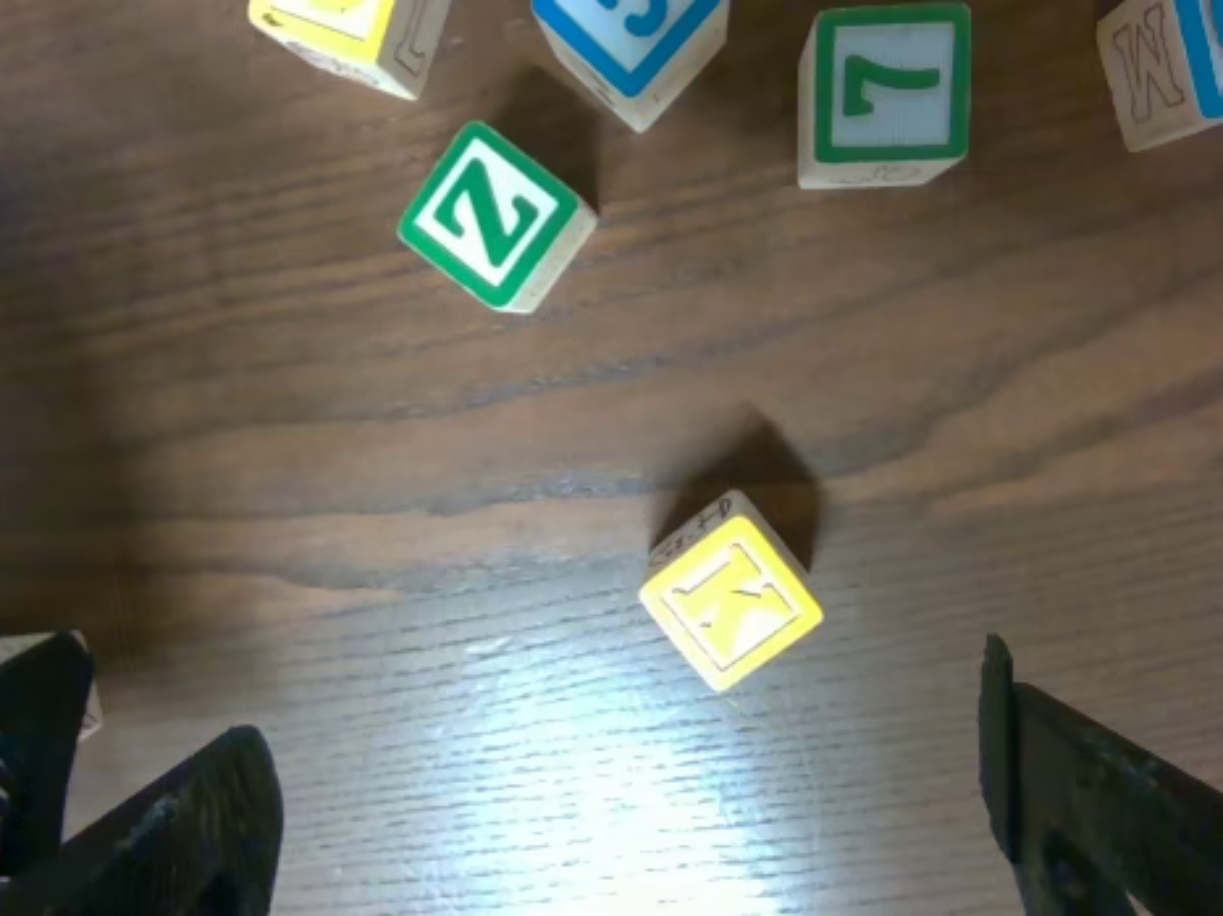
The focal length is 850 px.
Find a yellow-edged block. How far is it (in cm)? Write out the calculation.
Pixel: (728, 599)
Edges: (671, 633), (785, 549)
Span in the image = sqrt((785 - 671)**2 + (633 - 549)**2) = 142 px
Real span ~ 3.1 cm
Distance = focal length * real span / span in the image = 850 * 3.1 / 142 = 18.6 cm
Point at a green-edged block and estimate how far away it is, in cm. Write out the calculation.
Pixel: (499, 224)
Edges: (454, 277), (538, 166)
Span in the image = sqrt((538 - 454)**2 + (277 - 166)**2) = 139 px
Real span ~ 2.9 cm
Distance = focal length * real span / span in the image = 850 * 2.9 / 139 = 17.7 cm
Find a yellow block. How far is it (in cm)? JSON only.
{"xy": [342, 38], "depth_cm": 17.6}
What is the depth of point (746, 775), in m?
0.225
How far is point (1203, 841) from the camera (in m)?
0.063
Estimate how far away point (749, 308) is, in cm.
20.6
